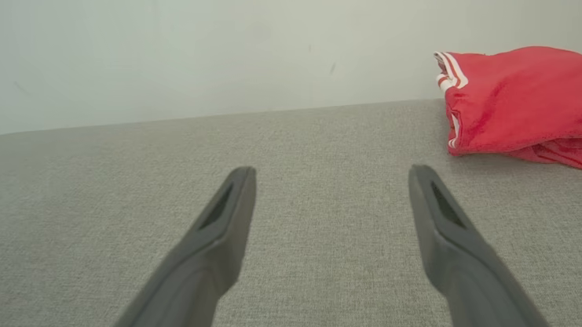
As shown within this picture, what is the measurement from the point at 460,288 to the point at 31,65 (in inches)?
31.96

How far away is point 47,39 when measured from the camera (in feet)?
2.208

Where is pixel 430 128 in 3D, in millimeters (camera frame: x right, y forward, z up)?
(138, 368, 34)

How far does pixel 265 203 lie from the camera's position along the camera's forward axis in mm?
302

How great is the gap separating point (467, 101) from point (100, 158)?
35.6 centimetres

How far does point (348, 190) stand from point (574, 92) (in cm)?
18.7

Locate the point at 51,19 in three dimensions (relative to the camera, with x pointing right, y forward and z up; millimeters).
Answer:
(-383, 654, 233)

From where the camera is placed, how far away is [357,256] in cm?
24.1

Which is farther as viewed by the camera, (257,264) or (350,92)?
(350,92)

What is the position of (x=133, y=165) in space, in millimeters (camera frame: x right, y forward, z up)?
(-148, 392, -1)

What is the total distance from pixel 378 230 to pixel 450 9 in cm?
41.4

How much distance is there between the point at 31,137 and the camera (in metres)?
0.524

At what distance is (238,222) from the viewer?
9.4 cm

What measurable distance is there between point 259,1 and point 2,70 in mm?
481

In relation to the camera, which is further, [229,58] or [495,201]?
[229,58]

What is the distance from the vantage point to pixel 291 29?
0.584 m

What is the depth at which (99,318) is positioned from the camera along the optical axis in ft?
0.804

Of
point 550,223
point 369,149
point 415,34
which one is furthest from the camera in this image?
point 415,34

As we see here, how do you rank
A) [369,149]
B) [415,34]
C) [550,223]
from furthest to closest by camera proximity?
[415,34] → [369,149] → [550,223]

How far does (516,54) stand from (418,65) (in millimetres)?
230

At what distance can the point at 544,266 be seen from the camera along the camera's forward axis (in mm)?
207

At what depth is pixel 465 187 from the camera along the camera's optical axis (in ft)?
0.901

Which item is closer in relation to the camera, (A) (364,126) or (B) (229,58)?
(A) (364,126)
